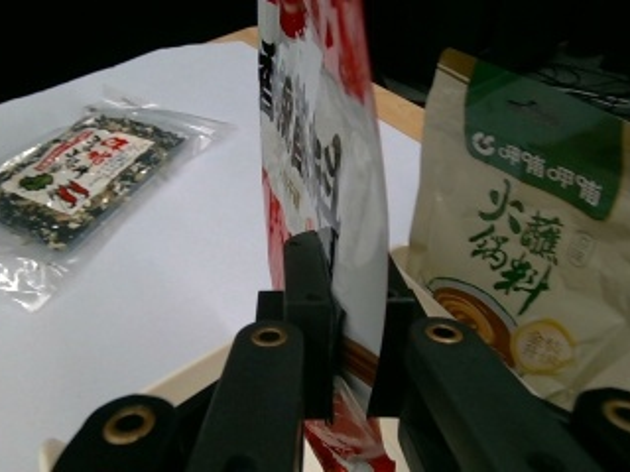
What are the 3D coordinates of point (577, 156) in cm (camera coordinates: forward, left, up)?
(16.6, -9.9, 3.0)

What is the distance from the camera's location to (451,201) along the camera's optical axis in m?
0.24

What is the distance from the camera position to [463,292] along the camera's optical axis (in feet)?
0.78

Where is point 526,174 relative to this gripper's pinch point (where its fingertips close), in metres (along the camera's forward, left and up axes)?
(0.079, -0.090, 0.034)

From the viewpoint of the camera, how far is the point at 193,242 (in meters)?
0.36

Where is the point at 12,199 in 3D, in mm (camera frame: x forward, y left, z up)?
(388, 286, 35)

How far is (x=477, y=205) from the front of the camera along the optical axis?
0.736ft

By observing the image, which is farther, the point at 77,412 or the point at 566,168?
the point at 77,412

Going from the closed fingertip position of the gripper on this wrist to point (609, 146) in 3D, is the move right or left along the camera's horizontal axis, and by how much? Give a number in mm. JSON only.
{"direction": "right", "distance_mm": 99}

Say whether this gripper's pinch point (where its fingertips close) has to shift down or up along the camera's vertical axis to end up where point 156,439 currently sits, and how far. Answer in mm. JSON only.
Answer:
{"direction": "down", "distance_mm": 19}

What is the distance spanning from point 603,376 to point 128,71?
0.63m

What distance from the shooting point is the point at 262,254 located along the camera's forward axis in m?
0.34

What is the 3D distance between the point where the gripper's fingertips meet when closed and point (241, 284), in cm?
22.3

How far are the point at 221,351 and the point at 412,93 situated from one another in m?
1.73

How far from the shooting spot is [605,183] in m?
0.16

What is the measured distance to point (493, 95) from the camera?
0.19 meters

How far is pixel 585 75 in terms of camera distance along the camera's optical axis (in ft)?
5.97

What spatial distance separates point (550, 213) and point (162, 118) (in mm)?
418

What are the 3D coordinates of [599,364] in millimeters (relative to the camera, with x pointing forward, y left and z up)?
(186, -120, -55)

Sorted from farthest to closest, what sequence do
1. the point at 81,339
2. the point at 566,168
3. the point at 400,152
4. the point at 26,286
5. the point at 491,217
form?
the point at 400,152, the point at 26,286, the point at 81,339, the point at 491,217, the point at 566,168

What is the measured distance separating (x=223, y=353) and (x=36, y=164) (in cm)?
33.4

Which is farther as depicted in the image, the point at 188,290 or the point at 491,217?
the point at 188,290

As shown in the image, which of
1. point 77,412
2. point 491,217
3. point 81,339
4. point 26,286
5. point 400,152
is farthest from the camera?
point 400,152

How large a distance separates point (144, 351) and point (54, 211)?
18.0cm

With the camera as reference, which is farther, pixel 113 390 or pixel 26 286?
pixel 26 286

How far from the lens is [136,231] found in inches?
14.59

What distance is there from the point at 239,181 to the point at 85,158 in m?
0.17
